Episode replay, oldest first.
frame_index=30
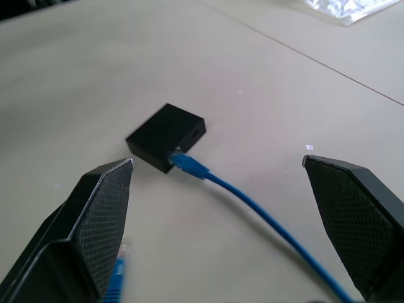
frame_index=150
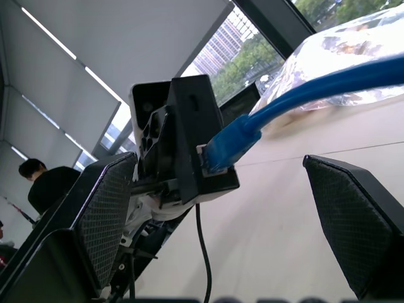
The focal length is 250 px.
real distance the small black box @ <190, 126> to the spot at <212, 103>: 0.019 meters.
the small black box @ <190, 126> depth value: 0.125 meters.
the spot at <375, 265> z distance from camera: 0.063 meters.
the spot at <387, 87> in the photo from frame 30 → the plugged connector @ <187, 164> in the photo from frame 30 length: 0.206 meters.
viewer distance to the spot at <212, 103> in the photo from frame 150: 0.132 meters.
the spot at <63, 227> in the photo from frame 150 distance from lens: 0.057 meters.
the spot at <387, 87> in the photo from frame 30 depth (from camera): 0.235 meters.
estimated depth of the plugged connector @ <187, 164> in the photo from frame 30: 0.190 meters.
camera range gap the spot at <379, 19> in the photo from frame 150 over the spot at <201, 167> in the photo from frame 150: 0.272 meters.
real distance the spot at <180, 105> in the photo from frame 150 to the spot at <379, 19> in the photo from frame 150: 0.436 meters.
